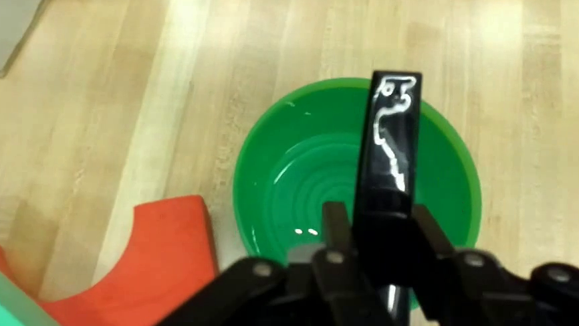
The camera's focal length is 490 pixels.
**Question:** Please tell me the depth of the black spoon at (x=387, y=143) as seen from the camera. Use a full sentence.
**Answer:** The black spoon at (x=387, y=143) sits 6.1in from the camera.

**Question:** How far is it from the spot at (x=16, y=48) over to the spot at (x=229, y=241)? Use a full sentence.
**Answer:** Measured in 3D, the distance from the spot at (x=16, y=48) to the spot at (x=229, y=241) is 7.3in.

**Question:** For this image, determine the depth of the spot at (x=260, y=128). Use a full sentence.
**Answer:** Along the camera's viewing axis, the spot at (x=260, y=128) is 9.8in out.

**Question:** Can you tell me whether the spot at (x=85, y=16) or the spot at (x=229, y=241) is closer to the camera? Use a full sentence.
**Answer:** The spot at (x=85, y=16) and the spot at (x=229, y=241) differ in depth, and the closer of them is the spot at (x=229, y=241).

**Question:** what is distance of the spot at (x=49, y=179) to the camera
Use a full sentence.
**Answer:** The spot at (x=49, y=179) has a depth from the camera of 11.5in.

**Question:** From where this photo was taken, how far away is the spot at (x=515, y=211)? Use a full sentence.
**Answer:** Along the camera's viewing axis, the spot at (x=515, y=211) is 11.6in out.

**Question:** What distance is the spot at (x=16, y=48) from the camera at? Use a full sentence.
**Answer:** The camera's distance to the spot at (x=16, y=48) comes out to 12.5in.

**Question:** If I drew a straight line from the spot at (x=515, y=211) to the black spoon at (x=387, y=143), how long would it be? Use a full sentence.
**Answer:** The real-world distance between the spot at (x=515, y=211) and the black spoon at (x=387, y=143) is approximately 7.0in.

